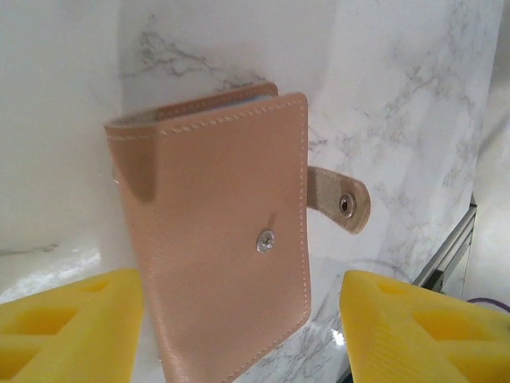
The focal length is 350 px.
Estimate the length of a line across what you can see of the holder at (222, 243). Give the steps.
Real span ≈ 11.1 cm
Edges: (218, 92), (281, 343)
Span in the image = √((281 − 218)² + (343 − 92)²) = 259 px
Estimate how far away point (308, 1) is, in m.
0.165
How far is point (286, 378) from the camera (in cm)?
22.2
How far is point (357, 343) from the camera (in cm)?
8.3
